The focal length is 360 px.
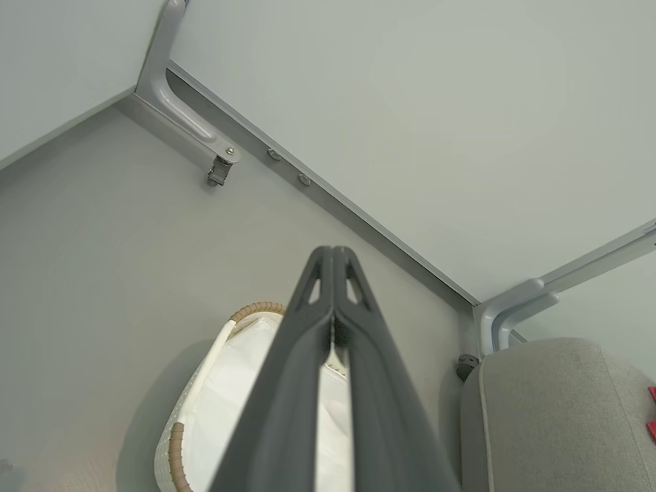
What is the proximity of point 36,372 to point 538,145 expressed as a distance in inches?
33.20

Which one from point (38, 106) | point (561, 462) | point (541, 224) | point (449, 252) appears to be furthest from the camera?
point (449, 252)

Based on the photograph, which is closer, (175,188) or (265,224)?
(175,188)

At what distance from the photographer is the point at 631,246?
77.1 centimetres

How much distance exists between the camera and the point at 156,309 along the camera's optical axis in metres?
0.52

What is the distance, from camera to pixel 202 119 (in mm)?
650

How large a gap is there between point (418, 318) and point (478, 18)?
629mm

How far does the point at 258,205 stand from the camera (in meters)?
0.76

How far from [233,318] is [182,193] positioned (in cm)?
33.6

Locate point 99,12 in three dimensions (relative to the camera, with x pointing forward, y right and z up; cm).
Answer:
(38.8, -26.0, 26.7)

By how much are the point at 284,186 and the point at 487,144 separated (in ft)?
1.43

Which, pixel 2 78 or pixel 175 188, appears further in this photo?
pixel 175 188

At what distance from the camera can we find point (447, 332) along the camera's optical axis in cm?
92.4

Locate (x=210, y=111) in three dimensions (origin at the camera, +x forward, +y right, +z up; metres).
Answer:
(0.774, -0.256, 0.295)

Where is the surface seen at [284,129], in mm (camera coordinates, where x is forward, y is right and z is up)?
(745, -89, 243)

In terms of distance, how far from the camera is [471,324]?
40.08 inches

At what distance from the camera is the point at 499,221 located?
790 millimetres

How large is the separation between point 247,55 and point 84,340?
1.791 ft

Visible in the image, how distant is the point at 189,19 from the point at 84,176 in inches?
13.44

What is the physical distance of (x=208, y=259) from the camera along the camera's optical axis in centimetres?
61.4

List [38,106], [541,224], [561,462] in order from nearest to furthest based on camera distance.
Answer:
[38,106], [561,462], [541,224]

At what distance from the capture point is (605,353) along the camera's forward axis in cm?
60.9
